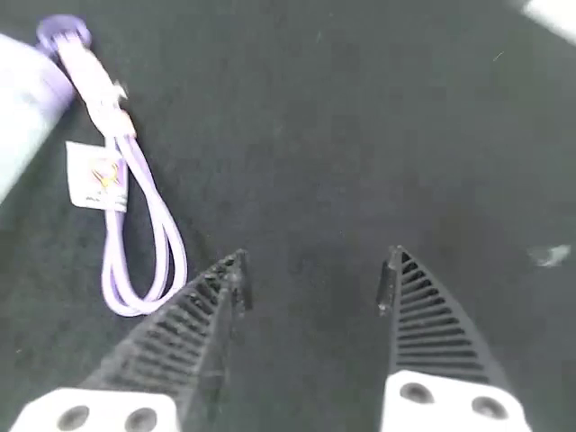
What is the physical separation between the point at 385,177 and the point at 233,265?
143 millimetres

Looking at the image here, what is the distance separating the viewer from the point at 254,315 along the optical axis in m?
0.207

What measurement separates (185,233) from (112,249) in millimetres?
35

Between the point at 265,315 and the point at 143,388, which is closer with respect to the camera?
the point at 143,388

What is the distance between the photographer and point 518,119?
0.894 feet

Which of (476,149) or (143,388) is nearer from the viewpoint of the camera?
(143,388)

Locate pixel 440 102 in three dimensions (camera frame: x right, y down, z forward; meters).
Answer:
(0.101, -0.070, 0.260)

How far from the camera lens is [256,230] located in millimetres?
217

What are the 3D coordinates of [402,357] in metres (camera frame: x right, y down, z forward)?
(0.026, 0.031, 0.088)

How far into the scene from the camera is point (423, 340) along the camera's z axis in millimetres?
91

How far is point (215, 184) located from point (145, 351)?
13.3 cm

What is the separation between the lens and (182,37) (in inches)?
8.98

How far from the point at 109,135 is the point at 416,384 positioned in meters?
0.181

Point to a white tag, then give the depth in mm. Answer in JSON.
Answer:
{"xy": [97, 175], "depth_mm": 195}

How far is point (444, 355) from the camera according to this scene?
3.49 inches

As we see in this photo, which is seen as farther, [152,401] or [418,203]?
[418,203]

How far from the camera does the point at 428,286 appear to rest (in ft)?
0.367

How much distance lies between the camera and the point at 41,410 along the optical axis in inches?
2.88
